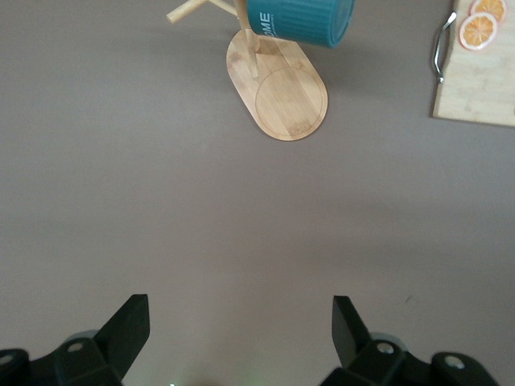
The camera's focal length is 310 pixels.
Operator: Should the end effector go left or right so it's aligned with the cup at pixel (299, 20)? Reply in plain English.
Robot: Right, I think.
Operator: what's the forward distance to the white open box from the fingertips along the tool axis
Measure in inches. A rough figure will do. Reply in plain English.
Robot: I can't see the white open box here.
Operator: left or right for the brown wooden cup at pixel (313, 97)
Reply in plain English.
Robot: I can't answer that: there isn't a brown wooden cup in the photo.
